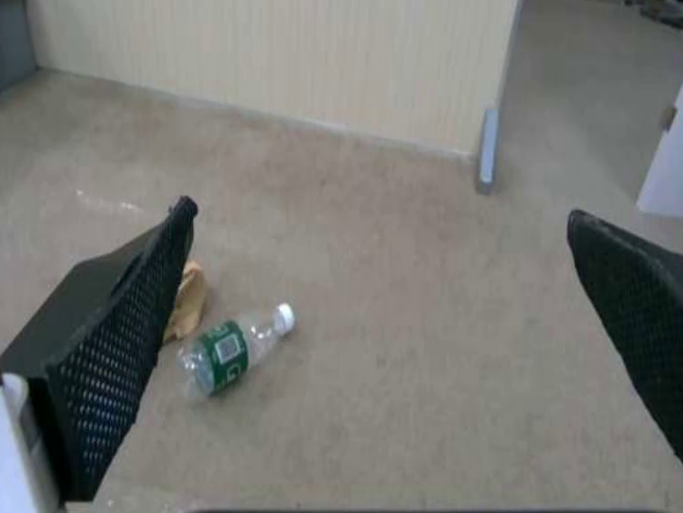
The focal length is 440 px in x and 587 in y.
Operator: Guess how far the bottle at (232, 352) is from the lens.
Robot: 57.8 cm
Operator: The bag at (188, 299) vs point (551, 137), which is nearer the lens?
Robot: the bag at (188, 299)
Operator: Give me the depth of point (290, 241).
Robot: 83.1 cm
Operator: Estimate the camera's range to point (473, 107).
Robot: 108.2 cm
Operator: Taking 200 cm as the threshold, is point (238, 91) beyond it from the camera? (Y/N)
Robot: N
